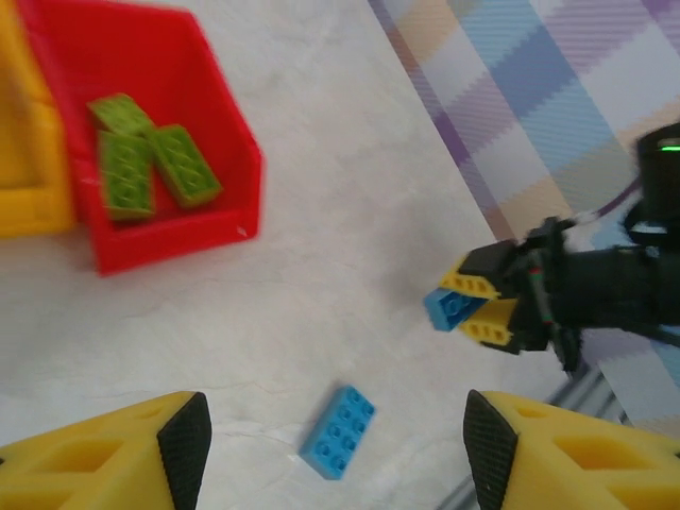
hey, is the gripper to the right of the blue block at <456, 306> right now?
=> no
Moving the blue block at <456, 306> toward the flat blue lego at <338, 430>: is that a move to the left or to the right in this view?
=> left
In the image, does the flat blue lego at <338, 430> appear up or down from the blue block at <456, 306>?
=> down
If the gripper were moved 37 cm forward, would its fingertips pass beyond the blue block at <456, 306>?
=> yes
